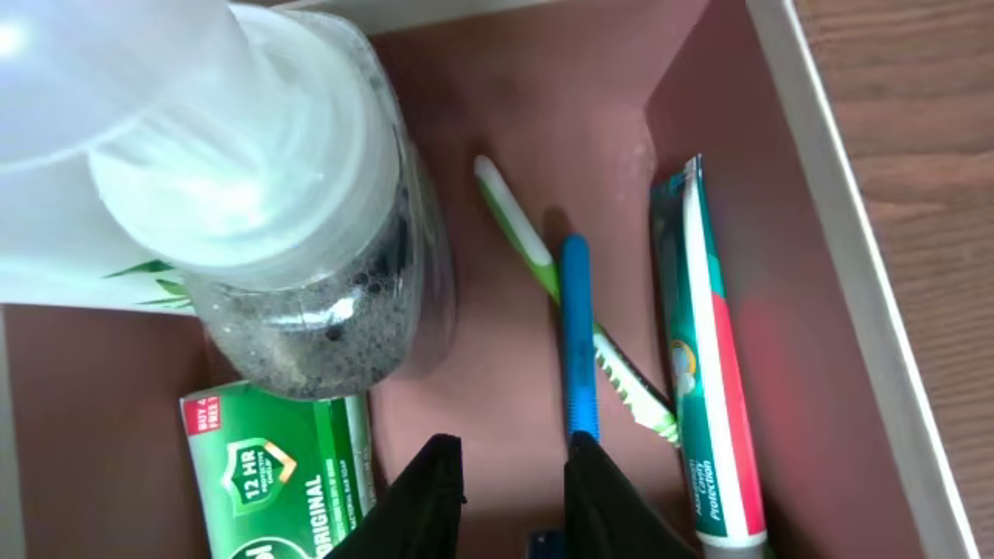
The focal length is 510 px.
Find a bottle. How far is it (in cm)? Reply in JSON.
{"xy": [260, 179], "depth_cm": 6.6}
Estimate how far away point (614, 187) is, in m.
0.20
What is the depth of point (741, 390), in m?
0.16
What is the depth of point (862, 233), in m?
0.11
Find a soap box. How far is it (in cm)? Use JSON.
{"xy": [277, 447], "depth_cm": 15.5}
